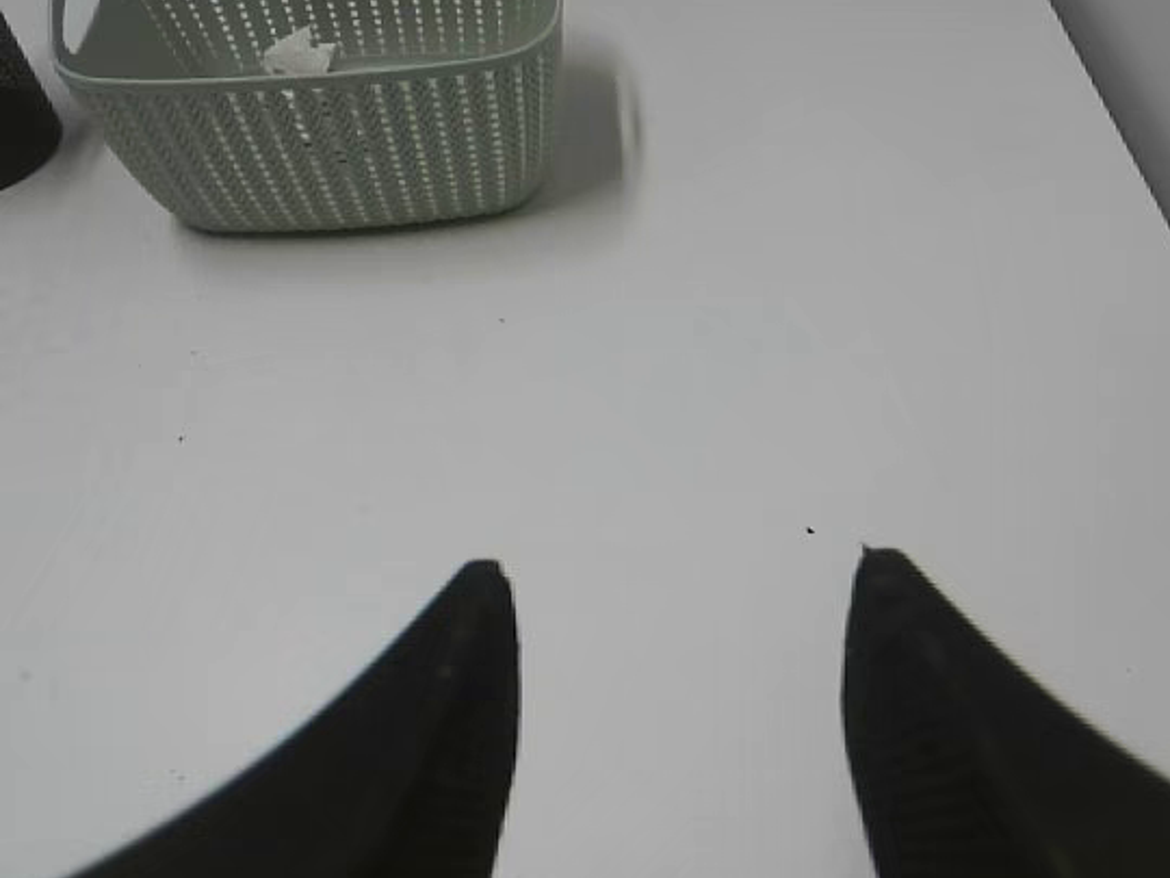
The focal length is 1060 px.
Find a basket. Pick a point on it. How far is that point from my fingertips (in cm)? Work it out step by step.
Where the fingertips would meet: at (687, 640), depth ≈ 12.1 cm
Basket: at (326, 133), depth ≈ 42.9 cm
Forward = object depth − fingertip depth = 42.9 − 12.1 = 30.8 cm
Right of the fingertips ≈ -14.8 cm
Down from the fingertips ≈ -13.9 cm
Straight-line distance = √(forward² + right² + down²) = √(30.8² + (-14.8)² + (-13.9)²) = 36.9 cm
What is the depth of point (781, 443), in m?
0.412
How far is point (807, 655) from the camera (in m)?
0.358
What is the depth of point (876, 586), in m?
0.109
